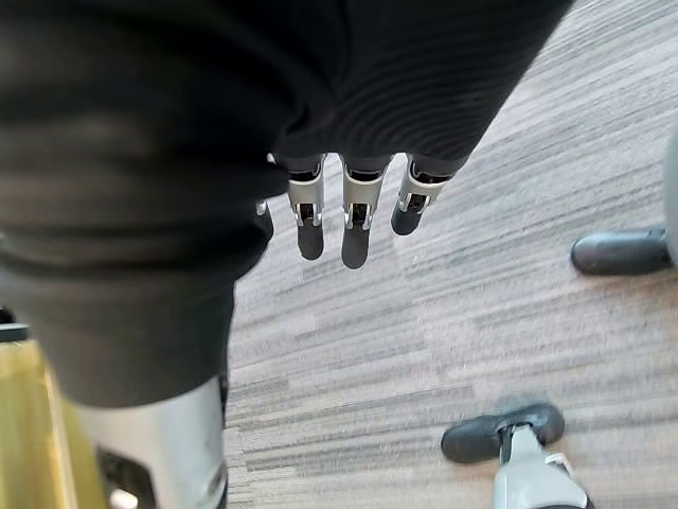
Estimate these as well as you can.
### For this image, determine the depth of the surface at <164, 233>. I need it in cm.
About 5 cm

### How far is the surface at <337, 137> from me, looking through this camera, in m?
About 0.07 m

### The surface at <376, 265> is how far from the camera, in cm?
About 59 cm

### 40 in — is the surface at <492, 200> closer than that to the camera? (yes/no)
Yes

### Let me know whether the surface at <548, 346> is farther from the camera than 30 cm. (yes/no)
Yes

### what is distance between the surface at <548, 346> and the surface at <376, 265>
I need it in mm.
About 293 mm

